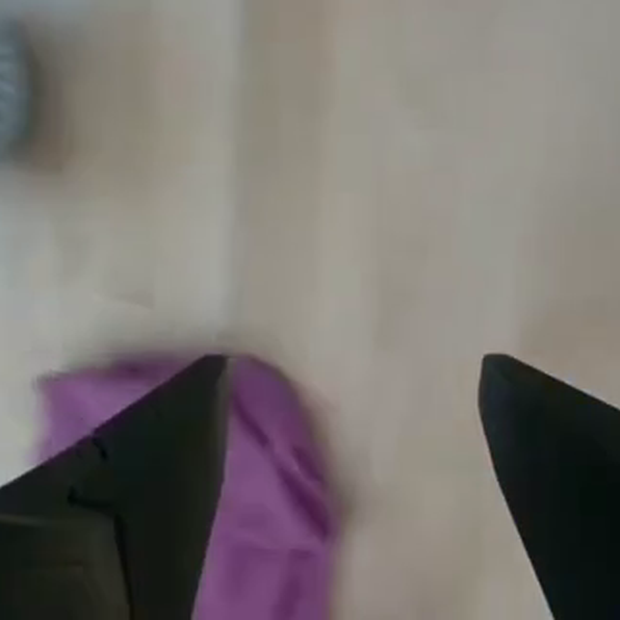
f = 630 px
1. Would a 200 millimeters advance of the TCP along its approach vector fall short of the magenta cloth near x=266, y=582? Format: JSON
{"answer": false}
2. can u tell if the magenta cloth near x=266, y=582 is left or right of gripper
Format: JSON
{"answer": "left"}
